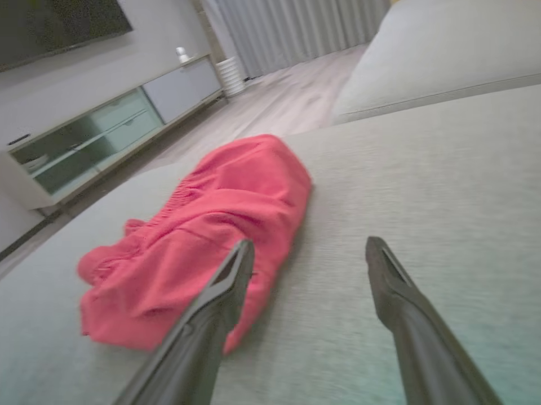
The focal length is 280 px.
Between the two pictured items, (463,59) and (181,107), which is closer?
(463,59)

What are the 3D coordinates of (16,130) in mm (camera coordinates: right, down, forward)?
(-1575, -443, 1904)

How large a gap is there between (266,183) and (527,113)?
23.6cm

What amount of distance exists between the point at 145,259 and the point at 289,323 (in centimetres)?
9.6

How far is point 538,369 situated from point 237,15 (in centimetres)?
425.5

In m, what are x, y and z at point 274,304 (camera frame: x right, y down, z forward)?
(0.002, 0.064, 0.171)

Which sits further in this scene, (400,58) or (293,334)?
(400,58)

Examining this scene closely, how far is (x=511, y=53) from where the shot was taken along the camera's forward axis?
1.363ft

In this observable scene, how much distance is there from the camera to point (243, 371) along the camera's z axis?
148mm

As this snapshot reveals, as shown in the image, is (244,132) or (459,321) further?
(244,132)

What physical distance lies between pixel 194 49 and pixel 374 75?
306.6 cm

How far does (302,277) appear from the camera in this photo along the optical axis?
176 mm

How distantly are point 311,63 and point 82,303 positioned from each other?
356.7cm

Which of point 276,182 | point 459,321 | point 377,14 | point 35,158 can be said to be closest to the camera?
point 459,321

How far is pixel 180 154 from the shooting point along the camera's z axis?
7.000 feet

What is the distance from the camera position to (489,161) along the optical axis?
185mm

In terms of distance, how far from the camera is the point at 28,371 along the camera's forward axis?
0.239m

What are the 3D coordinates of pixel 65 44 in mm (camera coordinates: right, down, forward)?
(-1400, -1083, 2113)

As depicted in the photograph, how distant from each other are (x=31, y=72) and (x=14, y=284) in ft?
7.258

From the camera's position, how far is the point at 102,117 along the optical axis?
6.683 feet

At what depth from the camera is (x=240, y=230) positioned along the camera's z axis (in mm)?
184

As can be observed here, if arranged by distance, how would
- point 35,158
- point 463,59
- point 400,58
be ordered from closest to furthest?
1. point 463,59
2. point 400,58
3. point 35,158

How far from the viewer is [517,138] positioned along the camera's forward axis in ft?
0.640
